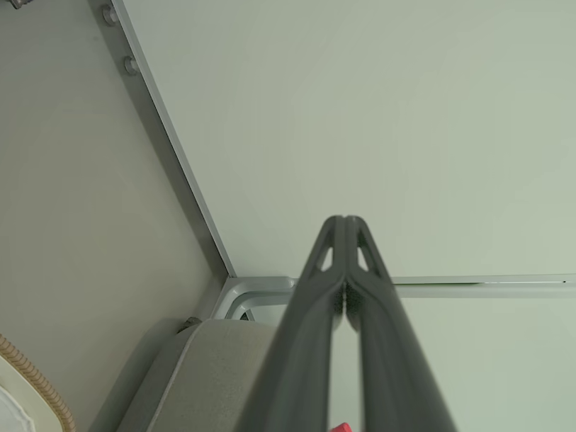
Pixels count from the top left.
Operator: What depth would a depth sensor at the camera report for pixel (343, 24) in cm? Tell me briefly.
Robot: The depth of pixel (343, 24) is 53.7 centimetres.
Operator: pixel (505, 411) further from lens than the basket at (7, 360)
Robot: Yep
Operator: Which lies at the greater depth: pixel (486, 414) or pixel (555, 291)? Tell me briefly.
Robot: Between pixel (486, 414) and pixel (555, 291), the object deeper in the scene is pixel (486, 414).
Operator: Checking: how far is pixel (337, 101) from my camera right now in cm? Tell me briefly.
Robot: Pixel (337, 101) appears at a camera distance of 61.4 centimetres.
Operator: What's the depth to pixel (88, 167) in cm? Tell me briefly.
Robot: Along the camera's viewing axis, pixel (88, 167) is 62.3 centimetres out.
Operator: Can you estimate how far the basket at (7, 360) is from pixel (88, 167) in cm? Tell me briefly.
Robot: Pixel (88, 167) and the basket at (7, 360) sit about 35.8 centimetres from each other.
